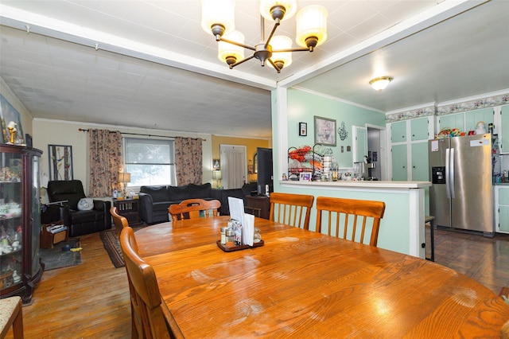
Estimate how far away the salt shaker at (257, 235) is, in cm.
125.1
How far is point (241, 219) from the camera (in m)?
1.192
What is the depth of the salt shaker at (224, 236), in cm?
119.4
